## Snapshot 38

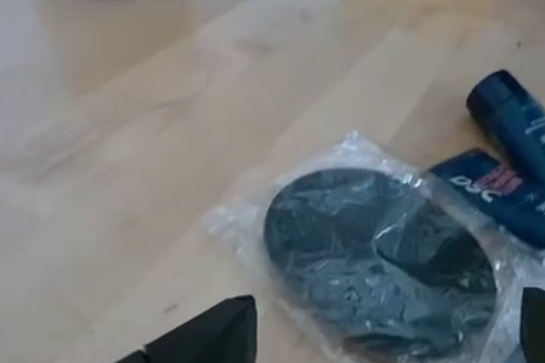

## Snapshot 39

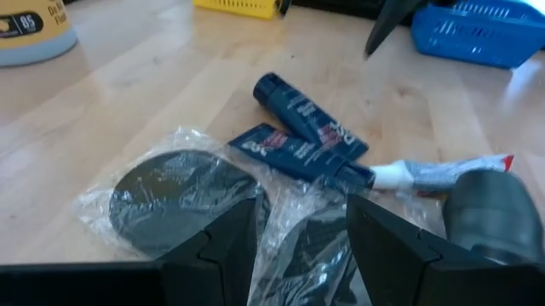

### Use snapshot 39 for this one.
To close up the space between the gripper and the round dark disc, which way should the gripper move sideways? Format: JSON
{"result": "left"}

